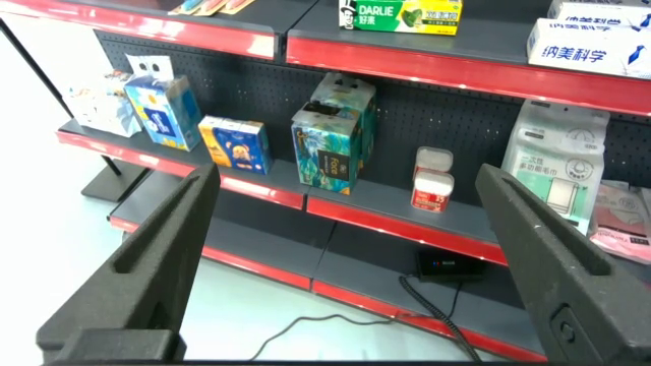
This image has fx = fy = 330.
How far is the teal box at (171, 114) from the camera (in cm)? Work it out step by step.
Physical size ≈ 20.2 cm
Edge pixels: (151, 76), (190, 150)
Apparent size = √((190 - 151)² + (150 - 76)²) = 84 px
Depth = focal length · physical size / apparent size = 330 · 20.2 / 84 = 79.4 cm
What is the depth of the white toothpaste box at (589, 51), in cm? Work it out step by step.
Physical size ≈ 5.7 cm
Edge pixels: (587, 70), (593, 25)
Apparent size = √((593 - 587)² + (70 - 25)²) = 45 px
Depth = focal length · physical size / apparent size = 330 · 5.7 / 45 = 41.8 cm
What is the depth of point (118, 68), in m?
1.110
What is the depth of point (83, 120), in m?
0.964
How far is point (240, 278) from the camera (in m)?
1.222
